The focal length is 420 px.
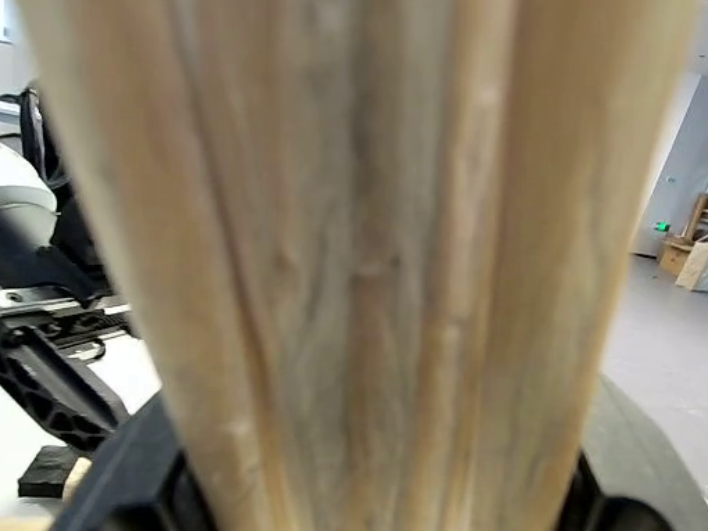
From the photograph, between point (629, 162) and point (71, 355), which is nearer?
point (629, 162)

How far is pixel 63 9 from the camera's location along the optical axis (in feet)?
0.159

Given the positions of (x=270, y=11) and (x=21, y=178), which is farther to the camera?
(x=21, y=178)

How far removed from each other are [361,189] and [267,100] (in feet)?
0.047

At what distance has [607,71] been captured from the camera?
0.046m

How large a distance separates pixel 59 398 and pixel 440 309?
0.572 feet

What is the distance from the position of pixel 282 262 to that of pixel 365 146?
0.68 inches

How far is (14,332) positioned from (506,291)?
0.195m

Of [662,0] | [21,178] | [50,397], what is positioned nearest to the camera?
[662,0]

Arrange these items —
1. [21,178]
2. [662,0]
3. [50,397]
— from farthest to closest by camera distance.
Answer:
[21,178]
[50,397]
[662,0]

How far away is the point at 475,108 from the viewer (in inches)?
1.89

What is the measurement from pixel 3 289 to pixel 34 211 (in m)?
0.044

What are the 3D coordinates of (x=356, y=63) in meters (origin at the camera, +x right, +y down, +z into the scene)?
(0.000, -0.022, 0.048)

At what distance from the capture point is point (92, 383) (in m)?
0.173

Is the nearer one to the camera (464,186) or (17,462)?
(464,186)

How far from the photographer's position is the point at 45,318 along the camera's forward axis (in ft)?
0.593

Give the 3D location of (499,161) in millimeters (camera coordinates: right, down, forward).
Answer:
(17, -12, 49)

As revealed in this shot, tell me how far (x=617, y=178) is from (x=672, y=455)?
4.3 centimetres

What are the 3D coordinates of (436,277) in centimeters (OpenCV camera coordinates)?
(1.0, 0.2, 5.2)

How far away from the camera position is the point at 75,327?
19.1 cm

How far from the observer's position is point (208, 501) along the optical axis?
6.2cm

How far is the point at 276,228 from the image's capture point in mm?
52

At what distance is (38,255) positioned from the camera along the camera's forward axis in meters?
0.201
